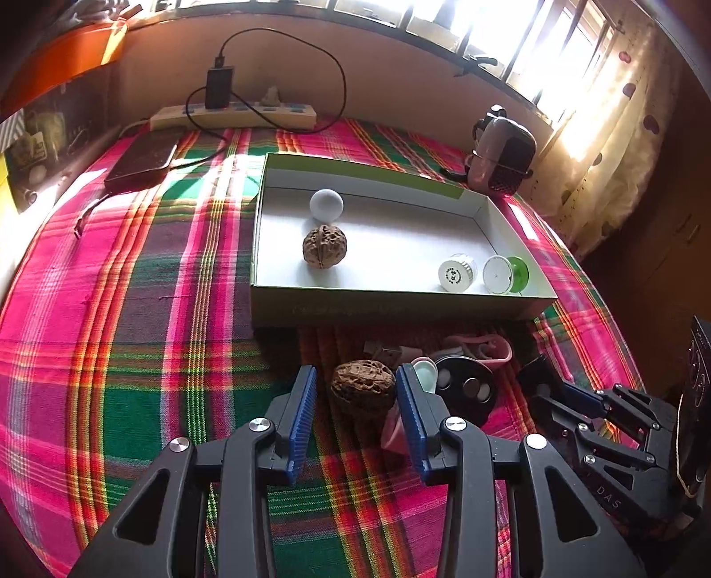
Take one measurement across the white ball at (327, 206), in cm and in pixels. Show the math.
Actual size ≈ 2.6 cm
Endpoints: (309, 206), (343, 206)
Size in pixels = 343 - 309 = 34 px
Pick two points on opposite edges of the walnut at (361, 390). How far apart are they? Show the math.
Actual size ≈ 2.9 cm
Endpoints: (361, 421), (363, 359)
Size in pixels = √((363 - 361)² + (421 - 359)²) = 62 px
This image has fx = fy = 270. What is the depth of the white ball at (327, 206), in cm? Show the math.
Depth = focal length × actual size / size in pixels = 270 × 2.6 / 34 = 20.6 cm
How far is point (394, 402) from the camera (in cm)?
11.6
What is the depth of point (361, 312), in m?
0.147
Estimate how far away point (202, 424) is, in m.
0.105
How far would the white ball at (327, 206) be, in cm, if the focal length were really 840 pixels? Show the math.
Depth = focal length × actual size / size in pixels = 840 × 2.6 / 34 = 64.2 cm
